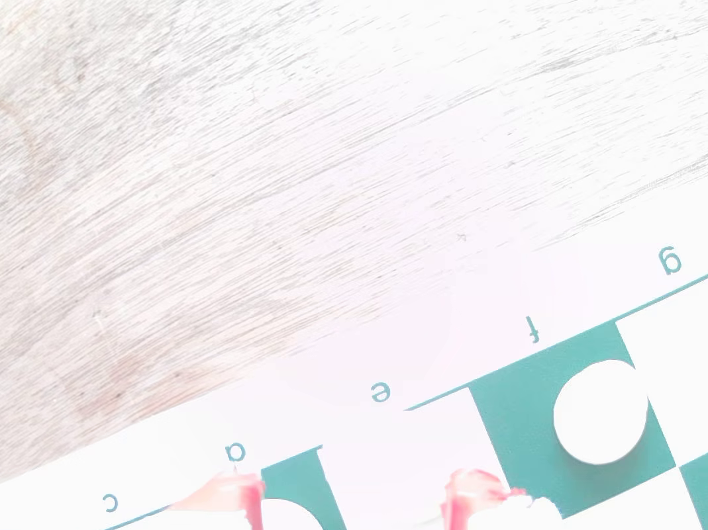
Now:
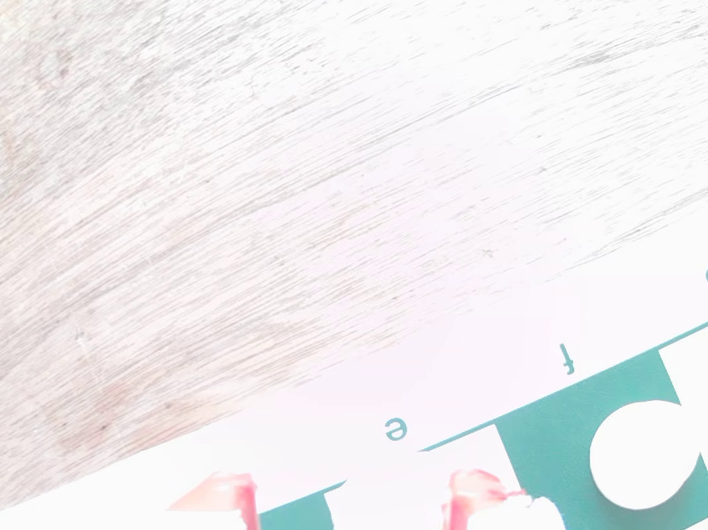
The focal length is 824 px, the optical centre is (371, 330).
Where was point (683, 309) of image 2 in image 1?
[638, 284]
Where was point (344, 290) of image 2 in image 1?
[335, 271]
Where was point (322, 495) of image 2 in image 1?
[315, 453]
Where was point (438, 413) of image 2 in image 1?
[418, 378]
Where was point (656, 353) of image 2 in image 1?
[613, 324]
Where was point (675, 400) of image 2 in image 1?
[631, 364]
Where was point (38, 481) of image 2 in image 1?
[56, 446]
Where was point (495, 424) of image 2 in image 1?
[468, 387]
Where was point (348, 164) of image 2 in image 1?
[338, 159]
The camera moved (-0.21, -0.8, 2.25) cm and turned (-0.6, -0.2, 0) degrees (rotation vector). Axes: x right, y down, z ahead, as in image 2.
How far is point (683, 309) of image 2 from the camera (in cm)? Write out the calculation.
In image 1: (638, 284)
Lens distortion: too large to triangulate
Depth by eye ~ 16.4 cm
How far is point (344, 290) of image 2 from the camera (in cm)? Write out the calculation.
In image 1: (335, 271)
Lens distortion: small
With the camera's turn undone = (335, 271) rotated by (0.6, 0.2, 0) degrees = (338, 262)
Shift in y = 262 - 290 = -28 px
Pixels from centre = 262 - 330 = -68 px
Depth = (focal length * move down - pixels from centre * move ahead) / shift = (824 * (-0.8) - (-68) * 2.25) / (-28) = (-659.2 - (-153)) / (-28) = -506.2 / (-28) = 18.1 cm
